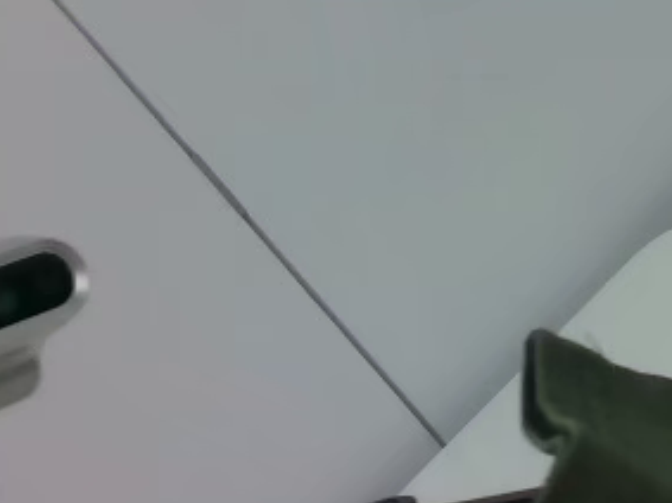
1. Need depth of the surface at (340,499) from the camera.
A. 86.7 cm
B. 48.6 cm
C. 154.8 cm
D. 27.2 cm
A. 86.7 cm
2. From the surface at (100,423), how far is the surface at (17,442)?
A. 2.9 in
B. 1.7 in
B. 1.7 in
